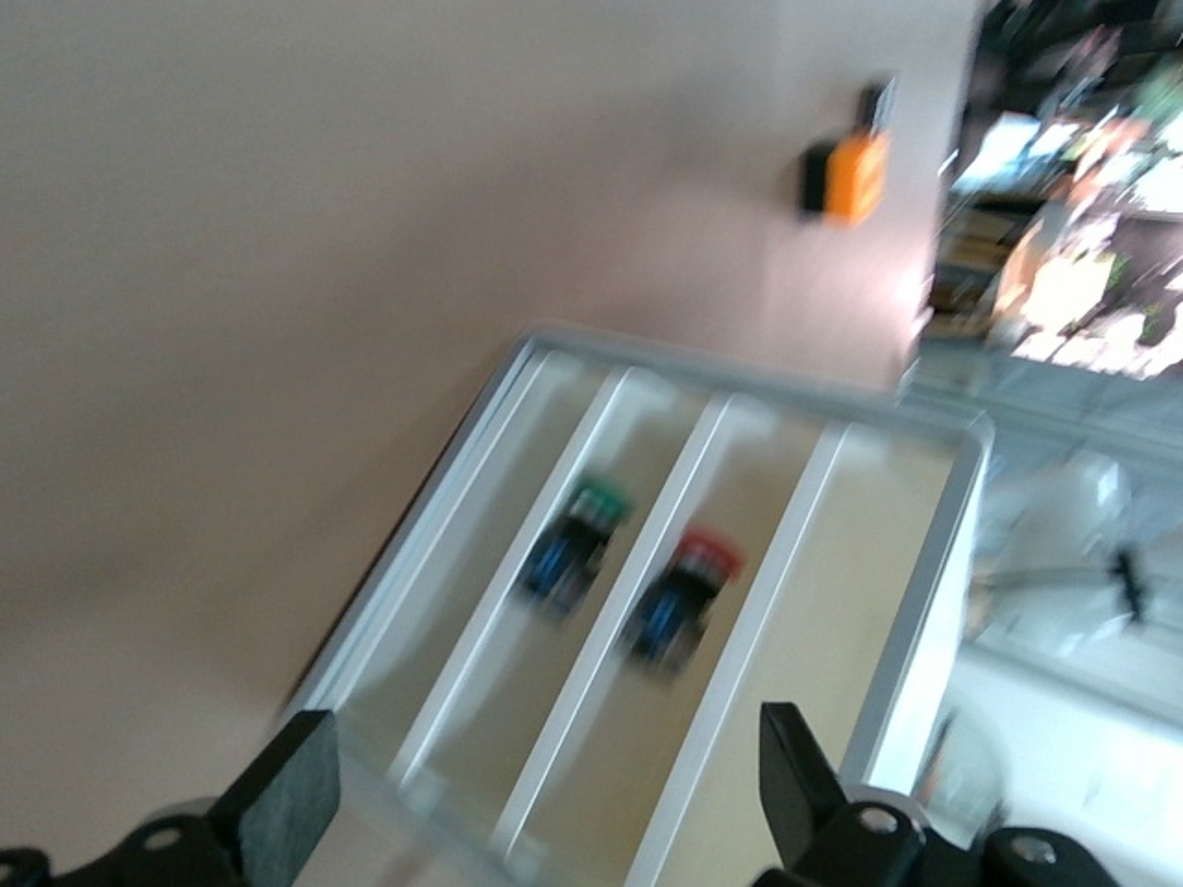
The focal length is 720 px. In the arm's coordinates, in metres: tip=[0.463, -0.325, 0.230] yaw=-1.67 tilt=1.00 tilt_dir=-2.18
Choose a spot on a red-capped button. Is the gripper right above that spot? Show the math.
Red-capped button: pixel (681, 590)
Going straight down, the gripper lands at: (101, 445)
Gap right in the picture: about 0.183 m
Gap up in the picture: about -0.119 m
Picture right, in the arm's axes = (cos(yaw), sin(yaw)) = (cos(-1.67), sin(-1.67)) = (-0.099, -0.995)
Picture up, in the arm's axes = (-sin(yaw), cos(yaw)) = (0.995, -0.099)
Move = gap right * picture right + gap up * picture up = 0.183 * (-0.099, -0.995) + (-0.119) * (0.995, -0.099) = (-0.137, -0.170) m
New position = tip + move = (0.463, -0.325) + (-0.137, -0.170) = (0.326, -0.495) m
Length of the move = sqrt((-0.137)^2 + (-0.170)^2) = 0.218 m
Lined up (within 0.02 m)? 0.218 >= 0.02, so no
